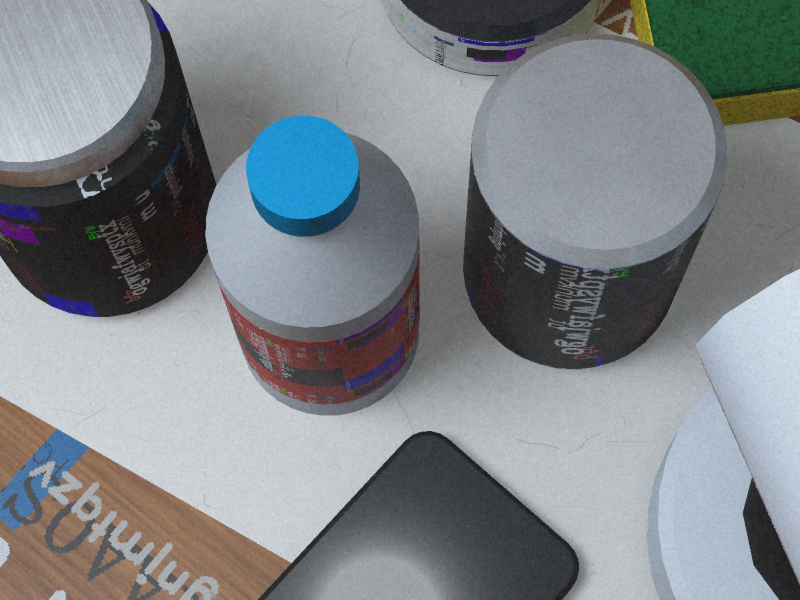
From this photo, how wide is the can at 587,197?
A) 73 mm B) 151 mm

A)

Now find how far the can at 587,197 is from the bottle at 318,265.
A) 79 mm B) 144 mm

A)

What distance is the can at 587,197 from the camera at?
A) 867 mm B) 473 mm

B)

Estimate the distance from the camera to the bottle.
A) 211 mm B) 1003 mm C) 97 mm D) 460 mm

D)

